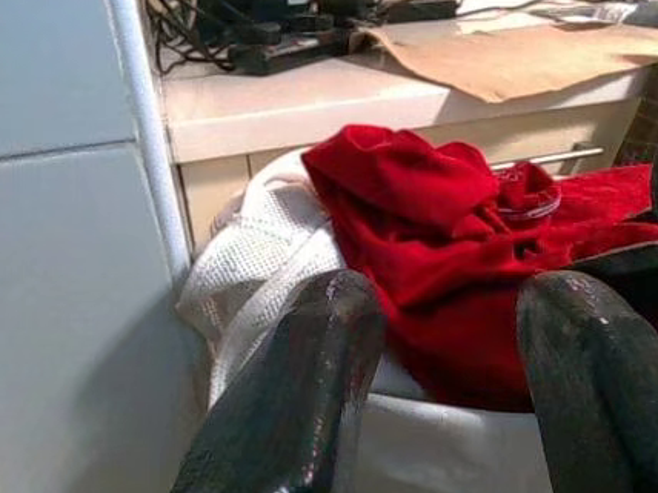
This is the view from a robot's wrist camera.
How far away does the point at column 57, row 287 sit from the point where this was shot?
32.3 centimetres
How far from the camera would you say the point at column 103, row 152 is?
30.2 centimetres
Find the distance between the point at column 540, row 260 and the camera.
27.8 centimetres
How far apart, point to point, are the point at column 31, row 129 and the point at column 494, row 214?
23.6 centimetres
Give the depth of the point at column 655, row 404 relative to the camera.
6.0 centimetres
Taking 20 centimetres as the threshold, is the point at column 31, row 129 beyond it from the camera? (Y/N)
Y
